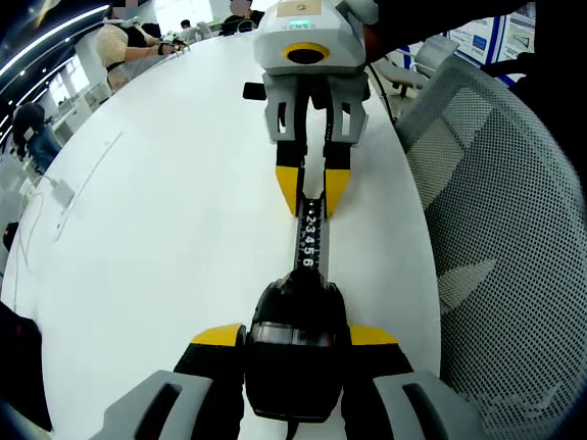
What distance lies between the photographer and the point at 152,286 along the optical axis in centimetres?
17.7

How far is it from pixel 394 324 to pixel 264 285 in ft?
0.371

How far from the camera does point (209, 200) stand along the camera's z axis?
229 millimetres

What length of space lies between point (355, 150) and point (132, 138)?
17.69 inches

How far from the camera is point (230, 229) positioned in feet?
0.678

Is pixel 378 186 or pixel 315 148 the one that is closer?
pixel 378 186

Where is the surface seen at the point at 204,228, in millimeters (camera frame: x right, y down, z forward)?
(-91, 8, 209)

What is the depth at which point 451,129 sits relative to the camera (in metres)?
0.204

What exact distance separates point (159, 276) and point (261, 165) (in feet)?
0.554

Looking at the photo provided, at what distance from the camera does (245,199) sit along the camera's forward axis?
22.6 cm

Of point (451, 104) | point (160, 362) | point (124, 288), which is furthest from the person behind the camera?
point (451, 104)

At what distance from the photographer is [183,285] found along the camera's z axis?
17.7 cm

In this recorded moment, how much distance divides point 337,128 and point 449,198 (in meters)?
0.159

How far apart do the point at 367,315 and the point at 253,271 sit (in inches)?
4.03

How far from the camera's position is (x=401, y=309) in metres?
0.153

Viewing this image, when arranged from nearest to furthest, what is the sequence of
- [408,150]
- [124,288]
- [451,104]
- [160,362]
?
[160,362] < [124,288] < [451,104] < [408,150]

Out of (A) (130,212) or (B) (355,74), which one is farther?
(A) (130,212)

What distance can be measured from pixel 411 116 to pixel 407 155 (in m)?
0.061

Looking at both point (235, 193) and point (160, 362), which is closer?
point (160, 362)

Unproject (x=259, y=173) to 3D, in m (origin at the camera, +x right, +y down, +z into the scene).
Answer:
(-0.039, -0.055, 0.246)

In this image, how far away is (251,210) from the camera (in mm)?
217

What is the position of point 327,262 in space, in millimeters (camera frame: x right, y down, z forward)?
(29, 36, 181)

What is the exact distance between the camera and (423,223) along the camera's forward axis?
196 mm
